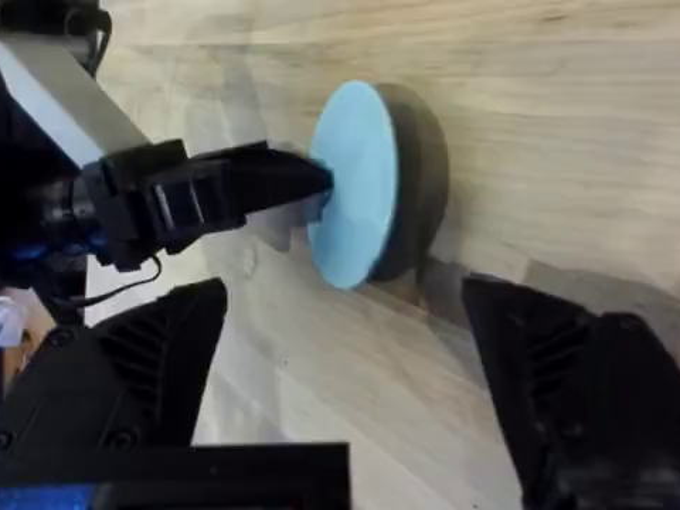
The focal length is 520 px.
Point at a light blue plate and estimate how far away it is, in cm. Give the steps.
Location: (354, 142)
Endpoints: (350, 288), (357, 81)
Span in the image = sqrt((357 - 350)**2 + (288 - 81)**2) = 207 px
True span ~ 11.2 cm
Distance = focal length * true span / span in the image = 520 * 11.2 / 207 = 28.1 cm
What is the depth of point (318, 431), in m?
0.35
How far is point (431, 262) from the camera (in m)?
0.27
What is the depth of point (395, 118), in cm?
28.9
